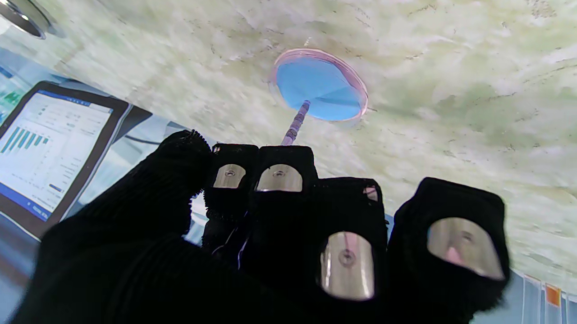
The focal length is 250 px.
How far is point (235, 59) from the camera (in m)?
0.24
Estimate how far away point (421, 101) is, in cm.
17.9
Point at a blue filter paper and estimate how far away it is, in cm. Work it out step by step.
Position in the image: (318, 92)
Edge pixels: (276, 75), (359, 100)
Apparent size = √((359 − 276)² + (100 − 75)²) = 87 px
Physical size ≈ 7.8 cm
Distance from the camera = focal length × physical size ÷ apparent size = 250 × 7.8 ÷ 87 = 22.4 cm
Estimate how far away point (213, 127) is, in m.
0.45
